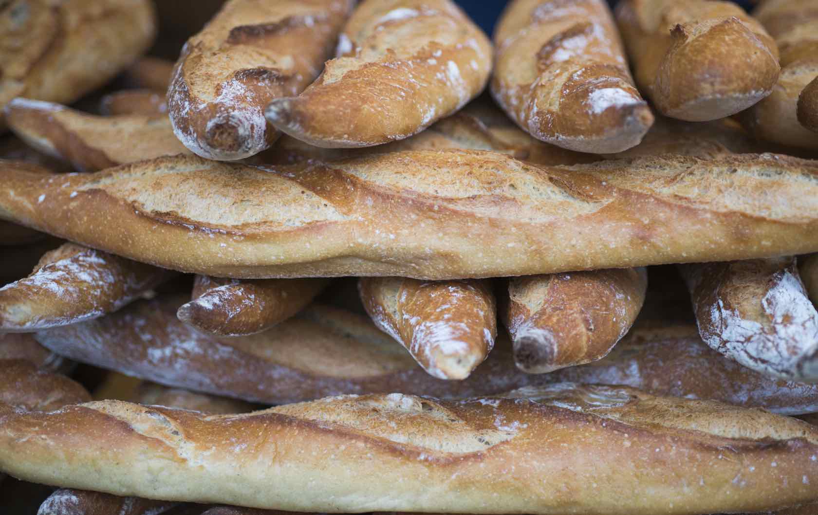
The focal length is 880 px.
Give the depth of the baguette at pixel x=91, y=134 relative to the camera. Roughly 63.2 cm.
